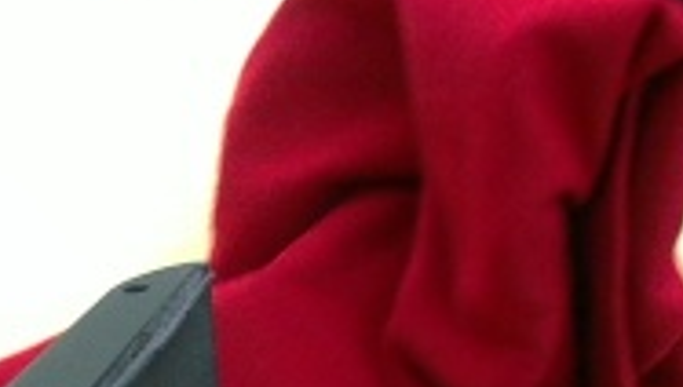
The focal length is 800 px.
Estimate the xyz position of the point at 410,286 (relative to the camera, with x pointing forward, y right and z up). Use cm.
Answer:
(15.1, 1.3, -1.8)

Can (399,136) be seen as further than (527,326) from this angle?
Yes

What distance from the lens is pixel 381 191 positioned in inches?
7.07

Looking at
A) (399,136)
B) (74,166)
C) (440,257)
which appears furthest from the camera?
(74,166)

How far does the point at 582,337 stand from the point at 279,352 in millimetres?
65

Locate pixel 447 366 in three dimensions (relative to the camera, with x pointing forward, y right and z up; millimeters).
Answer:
(144, 20, -32)

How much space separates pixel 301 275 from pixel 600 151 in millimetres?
76

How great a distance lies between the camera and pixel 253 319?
172mm

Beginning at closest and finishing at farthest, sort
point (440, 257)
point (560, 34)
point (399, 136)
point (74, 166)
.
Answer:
point (560, 34) < point (440, 257) < point (399, 136) < point (74, 166)

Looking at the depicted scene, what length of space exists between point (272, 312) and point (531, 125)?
75mm

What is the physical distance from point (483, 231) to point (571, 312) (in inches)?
0.85

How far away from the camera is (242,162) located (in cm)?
19.9

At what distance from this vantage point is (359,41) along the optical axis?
0.177 m

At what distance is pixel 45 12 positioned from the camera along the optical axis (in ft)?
1.412

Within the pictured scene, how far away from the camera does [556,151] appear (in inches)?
4.86

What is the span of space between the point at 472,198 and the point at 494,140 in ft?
0.036

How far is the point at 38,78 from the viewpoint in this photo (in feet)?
1.257

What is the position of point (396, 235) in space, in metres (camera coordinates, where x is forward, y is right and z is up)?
(0.175, 0.012, -0.009)

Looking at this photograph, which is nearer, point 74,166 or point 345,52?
point 345,52

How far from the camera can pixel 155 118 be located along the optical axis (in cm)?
38.0

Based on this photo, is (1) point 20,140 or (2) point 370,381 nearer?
(2) point 370,381

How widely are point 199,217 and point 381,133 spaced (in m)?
0.170

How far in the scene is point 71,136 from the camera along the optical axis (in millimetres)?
356
